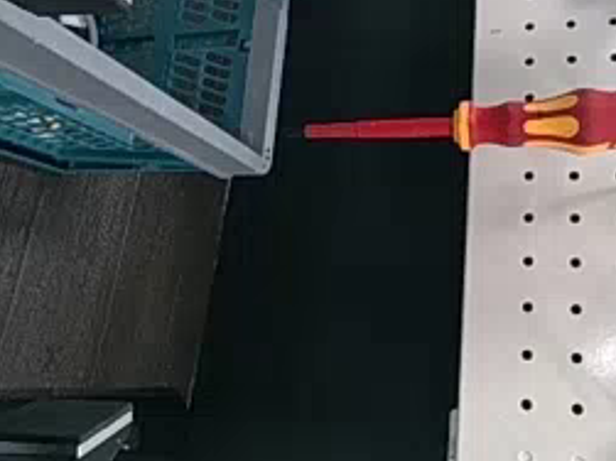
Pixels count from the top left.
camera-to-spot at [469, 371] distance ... 32 centimetres
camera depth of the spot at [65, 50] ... 20 centimetres
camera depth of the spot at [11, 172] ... 37 centimetres
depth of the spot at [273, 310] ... 48 centimetres
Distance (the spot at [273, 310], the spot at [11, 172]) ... 22 centimetres
